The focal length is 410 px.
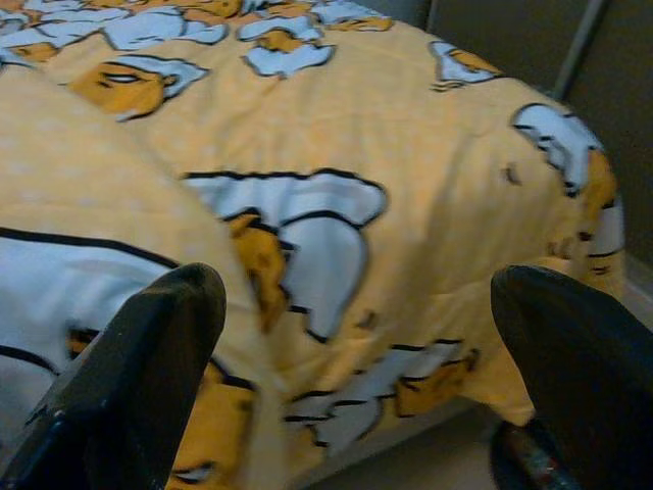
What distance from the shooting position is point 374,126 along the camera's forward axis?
445mm

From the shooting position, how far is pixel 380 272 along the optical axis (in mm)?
396

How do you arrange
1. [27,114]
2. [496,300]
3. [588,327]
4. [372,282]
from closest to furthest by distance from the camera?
[588,327], [496,300], [27,114], [372,282]

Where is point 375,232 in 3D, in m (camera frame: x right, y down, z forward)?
(0.047, -0.007, 0.390)

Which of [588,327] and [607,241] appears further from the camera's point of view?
[607,241]

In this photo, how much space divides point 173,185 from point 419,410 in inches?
17.75

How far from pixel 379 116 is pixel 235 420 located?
33.5 cm

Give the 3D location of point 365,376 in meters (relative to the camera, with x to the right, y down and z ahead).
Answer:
(0.044, 0.151, 0.460)

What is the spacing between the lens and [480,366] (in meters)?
0.580

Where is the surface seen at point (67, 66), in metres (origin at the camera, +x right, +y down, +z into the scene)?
(-0.305, -0.204, 0.490)

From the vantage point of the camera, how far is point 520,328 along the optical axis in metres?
0.092

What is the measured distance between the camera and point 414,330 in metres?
0.470

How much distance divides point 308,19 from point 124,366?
766mm

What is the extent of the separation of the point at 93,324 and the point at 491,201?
1.258ft

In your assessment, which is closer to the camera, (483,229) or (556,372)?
(556,372)

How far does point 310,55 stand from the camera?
0.569m

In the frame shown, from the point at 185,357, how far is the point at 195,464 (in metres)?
0.235

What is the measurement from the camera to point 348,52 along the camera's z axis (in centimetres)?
59.6

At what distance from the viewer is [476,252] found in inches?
18.11

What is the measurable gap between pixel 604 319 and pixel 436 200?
351 mm

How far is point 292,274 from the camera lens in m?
0.368

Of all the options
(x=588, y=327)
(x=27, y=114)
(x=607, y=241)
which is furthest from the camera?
(x=607, y=241)

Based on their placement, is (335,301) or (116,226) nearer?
(116,226)
